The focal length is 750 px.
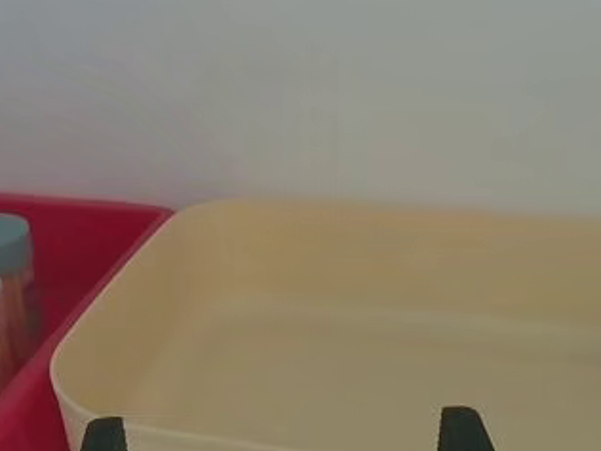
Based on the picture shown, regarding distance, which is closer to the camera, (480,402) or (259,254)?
(480,402)

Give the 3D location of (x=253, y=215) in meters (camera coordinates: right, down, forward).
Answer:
(-0.032, -0.006, 0.497)

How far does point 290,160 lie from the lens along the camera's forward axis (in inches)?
19.42

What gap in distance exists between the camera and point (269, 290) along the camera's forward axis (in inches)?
20.20

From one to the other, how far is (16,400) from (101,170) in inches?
9.76

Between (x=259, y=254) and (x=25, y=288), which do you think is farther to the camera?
(x=259, y=254)

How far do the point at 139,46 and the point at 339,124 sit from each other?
13.9 centimetres

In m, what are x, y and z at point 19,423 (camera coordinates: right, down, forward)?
(-0.122, 0.086, 0.312)

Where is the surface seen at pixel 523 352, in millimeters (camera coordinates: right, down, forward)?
(129, 74, 438)

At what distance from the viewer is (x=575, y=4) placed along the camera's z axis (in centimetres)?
41.9

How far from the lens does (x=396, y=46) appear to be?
449 mm

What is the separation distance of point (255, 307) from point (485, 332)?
0.152 m

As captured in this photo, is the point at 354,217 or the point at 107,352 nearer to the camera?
the point at 107,352

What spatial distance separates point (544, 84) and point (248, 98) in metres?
0.178

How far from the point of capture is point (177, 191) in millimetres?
521

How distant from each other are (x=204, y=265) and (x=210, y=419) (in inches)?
4.77

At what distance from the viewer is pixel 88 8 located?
48.1 cm

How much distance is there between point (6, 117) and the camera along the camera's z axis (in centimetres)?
52.8

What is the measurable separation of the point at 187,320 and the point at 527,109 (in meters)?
0.242

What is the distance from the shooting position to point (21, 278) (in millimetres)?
416

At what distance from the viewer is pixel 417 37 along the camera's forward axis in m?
0.444
